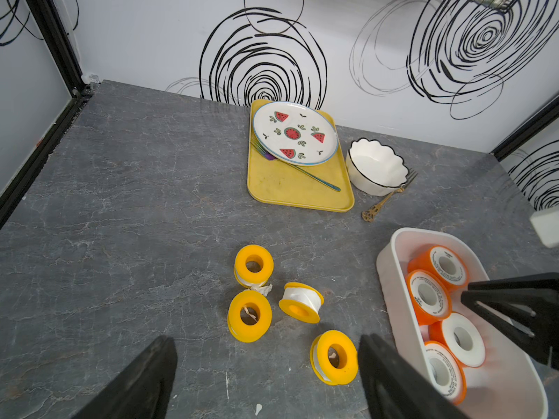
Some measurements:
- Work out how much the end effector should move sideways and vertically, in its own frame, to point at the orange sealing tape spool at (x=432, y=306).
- 0.244 m right / 0.182 m down
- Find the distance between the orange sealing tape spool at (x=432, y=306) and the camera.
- approx. 0.343 m
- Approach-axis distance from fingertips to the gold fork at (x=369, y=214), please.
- approx. 0.364 m
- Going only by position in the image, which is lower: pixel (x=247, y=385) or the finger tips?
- pixel (x=247, y=385)
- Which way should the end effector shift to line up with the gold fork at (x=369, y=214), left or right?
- right
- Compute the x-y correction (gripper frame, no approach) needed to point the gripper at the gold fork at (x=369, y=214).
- 0.213 m right / 0.133 m down
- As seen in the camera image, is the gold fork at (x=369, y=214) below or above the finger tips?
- above
